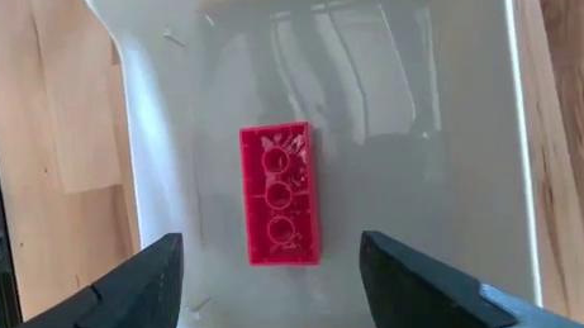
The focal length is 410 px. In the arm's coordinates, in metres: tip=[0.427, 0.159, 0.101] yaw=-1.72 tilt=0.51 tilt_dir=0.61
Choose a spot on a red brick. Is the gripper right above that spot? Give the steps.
Red brick: pixel (276, 193)
Spot straight below the gripper: (331, 217)
Offset right in the picture ~ -0.022 m
Offset up in the picture ~ 0.012 m
Picture right, in the arm's axes = (cos(yaw), sin(yaw)) = (cos(-1.72), sin(-1.72)) = (-0.149, -0.989)
Picture up, in the arm's axes = (-sin(yaw), cos(yaw)) = (0.989, -0.149)
Move = offset right * picture right + offset up * picture up = -0.022 * (-0.149, -0.989) + 0.012 * (0.989, -0.149) = (0.015, 0.020) m
Target = tip + move = (0.427, 0.159) + (0.015, 0.020) = (0.442, 0.179) m
Length of the move = sqrt(0.015**2 + 0.020**2) = 0.025 m
Lined up (within 0.02 m)? 0.025 >= 0.02, so no
